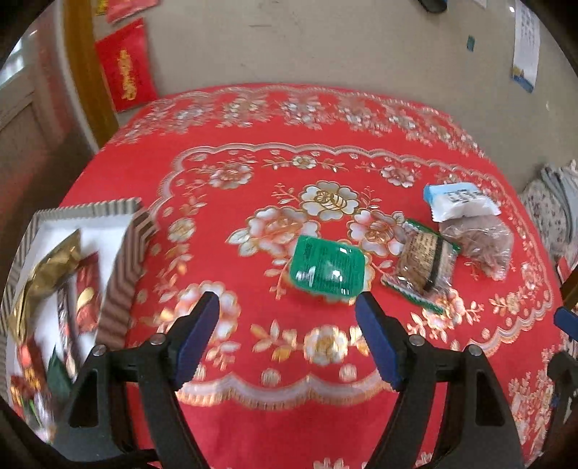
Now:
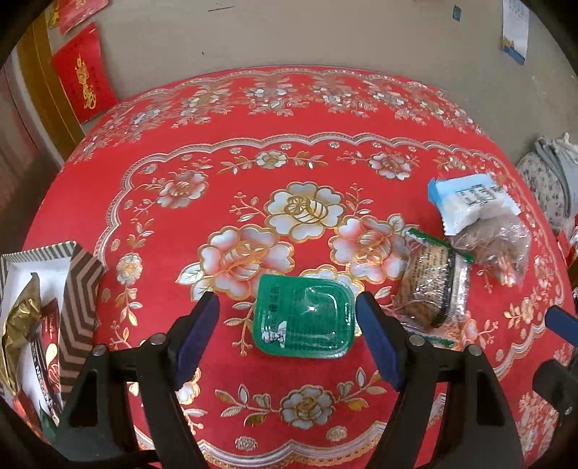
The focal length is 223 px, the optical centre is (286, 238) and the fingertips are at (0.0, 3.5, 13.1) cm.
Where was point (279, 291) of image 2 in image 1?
[311, 246]
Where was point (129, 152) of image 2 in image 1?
[177, 141]
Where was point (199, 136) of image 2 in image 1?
[243, 137]
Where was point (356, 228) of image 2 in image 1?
[367, 217]
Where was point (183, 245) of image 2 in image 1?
[233, 216]
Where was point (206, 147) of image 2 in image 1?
[250, 146]
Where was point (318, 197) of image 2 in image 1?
[340, 193]
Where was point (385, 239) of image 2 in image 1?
[389, 227]
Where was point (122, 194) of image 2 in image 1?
[173, 174]
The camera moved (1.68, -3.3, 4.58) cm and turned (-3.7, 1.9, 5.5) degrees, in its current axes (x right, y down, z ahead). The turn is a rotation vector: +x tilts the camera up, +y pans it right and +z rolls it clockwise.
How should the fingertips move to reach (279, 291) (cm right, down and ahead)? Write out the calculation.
Match in image 1: (311, 246)
Lens distortion: small
With the camera's turn undone = (311, 246) rotated by (3.7, -1.9, -5.5) degrees = (304, 230)
Parallax in y = 230 - 291 = -61 px
Pixels from centre = 230 - 238 = -8 px
Depth = (focal length * move down - pixels from centre * move ahead) / parallax = (223 * (-3.3) - (-8) * 4.58) / (-61) = (-735.9 - (-36.64)) / (-61) = -699.26 / (-61) = 11.5 cm
Right of the camera = (x - centre x) * depth / focal length = (279 - 286) * 11.5 / 223 = -0.4 cm
Down from the camera = (y - centre y) * depth / focal length = (291 - 238) * 11.5 / 223 = 2.7 cm
From the fingertips = (right, down, depth) - fingertips = (-0.4, 2.7, 11.5) - (0.0, 3.5, 13.1) = (-0.4, -0.8, -1.6) cm
If I closed now, would that point be between the fingertips? maybe
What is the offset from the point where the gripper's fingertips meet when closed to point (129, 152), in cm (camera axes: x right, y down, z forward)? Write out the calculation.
Match in image 1: (177, 141)
Lens distortion: too large to triangulate
Estimated depth: about 21.5 cm
Right of the camera: about -19.8 cm
Down from the camera: about -10.9 cm
From the fingertips = (right, down, depth) - fingertips = (-19.8, -10.9, 21.5) - (0.0, 3.5, 13.1) = (-19.8, -14.4, 8.4) cm
If I closed now, would that point be between the fingertips? no
